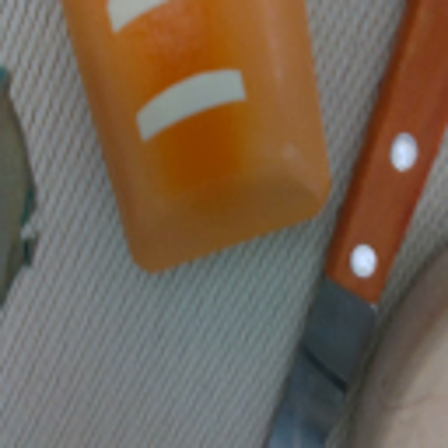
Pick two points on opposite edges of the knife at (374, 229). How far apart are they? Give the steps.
Real size ~ 1.5 cm
Opposite edges: (342, 219), (402, 238)
Size in pixels = sqrt((402 - 342)**2 + (238 - 219)**2) = 63 px
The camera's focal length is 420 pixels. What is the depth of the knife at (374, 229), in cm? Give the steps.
Depth = focal length * real size / size in pixels = 420 * 1.5 / 63 = 10.0 cm
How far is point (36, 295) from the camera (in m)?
0.11
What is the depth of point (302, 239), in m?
0.12
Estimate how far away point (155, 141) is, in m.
0.09
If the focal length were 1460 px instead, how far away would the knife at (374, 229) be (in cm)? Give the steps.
Depth = focal length * real size / size in pixels = 1460 * 1.5 / 63 = 34.8 cm
